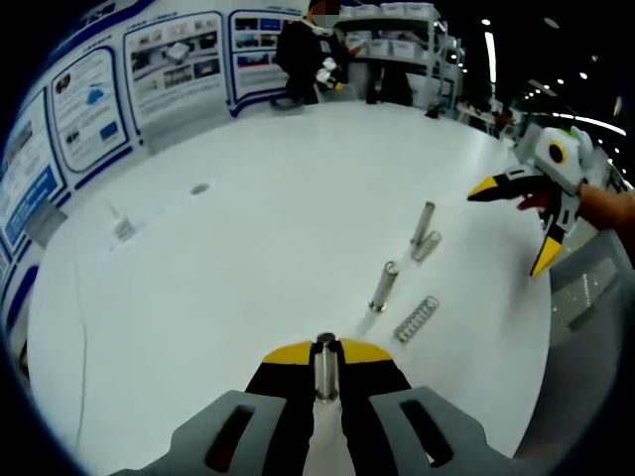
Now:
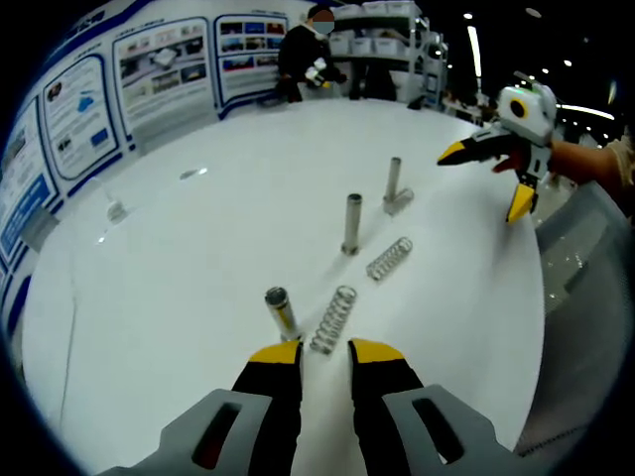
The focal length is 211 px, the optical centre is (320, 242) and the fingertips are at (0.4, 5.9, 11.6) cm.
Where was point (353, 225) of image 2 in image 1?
[385, 287]
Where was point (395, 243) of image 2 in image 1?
[422, 303]
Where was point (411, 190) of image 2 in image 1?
[438, 233]
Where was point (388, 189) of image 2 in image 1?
[416, 234]
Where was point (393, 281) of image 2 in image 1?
[418, 339]
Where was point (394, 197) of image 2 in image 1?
[421, 242]
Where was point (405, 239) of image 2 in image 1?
[432, 298]
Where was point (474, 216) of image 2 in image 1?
[497, 262]
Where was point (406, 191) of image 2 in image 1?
[433, 234]
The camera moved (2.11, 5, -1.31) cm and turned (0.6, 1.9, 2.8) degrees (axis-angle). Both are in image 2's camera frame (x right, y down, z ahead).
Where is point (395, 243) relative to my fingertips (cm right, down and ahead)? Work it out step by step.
Same point in image 1: (422, 303)
Lens distortion: too large to triangulate
Depth ≈ 18.7 cm
Right of the camera ≈ 6.9 cm
Down from the camera ≈ 0.1 cm
Offset = (right, down, depth) - fingertips = (6.9, 0.1, 18.7) - (0.4, 5.9, 11.6) = (6.5, -5.8, 7.1) cm
Between the fingers? no
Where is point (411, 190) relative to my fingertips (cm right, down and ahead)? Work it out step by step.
Same point in image 1: (438, 233)
Lens distortion: significant, but it mostly cancels in the depth
With the camera's turn undone = (438, 233) rotated by (-0.6, -1.9, -2.8) degrees = (428, 230)
Parallax in y = 230 - 190 = 40 px
Pixels from centre = 230 - 242 = -12 px
Depth = (focal length * move down - pixels from centre * move ahead) / parallax = (211 * 5 - (-12) * (-1.31)) / 40 = (1055 - 15.72) / 40 = 1039.28 / 40 = 26.0 cm
Right of the camera ≈ 12.2 cm
Down from the camera ≈ -7.0 cm
Offset = (right, down, depth) - fingertips = (12.2, -7.0, 26.0) - (0.4, 5.9, 11.6) = (11.8, -12.9, 14.4) cm
Between the fingers? no
